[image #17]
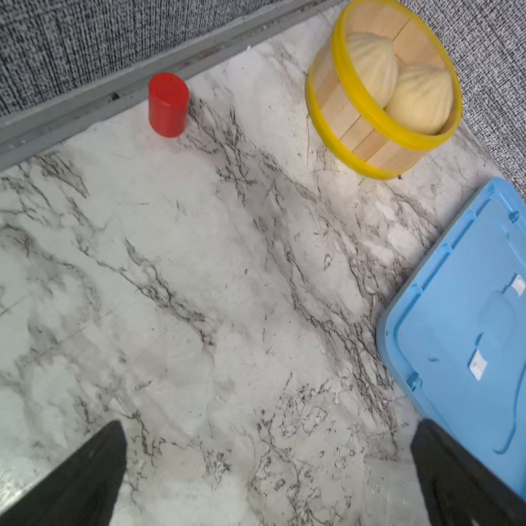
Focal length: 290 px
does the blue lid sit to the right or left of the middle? right
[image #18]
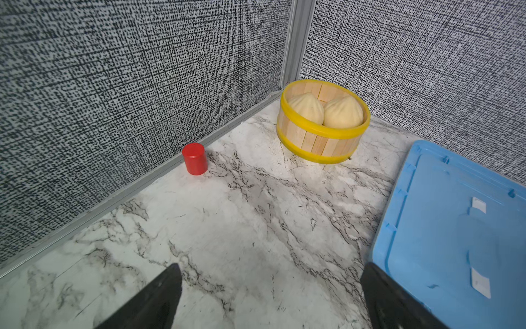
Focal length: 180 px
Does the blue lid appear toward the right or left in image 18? right
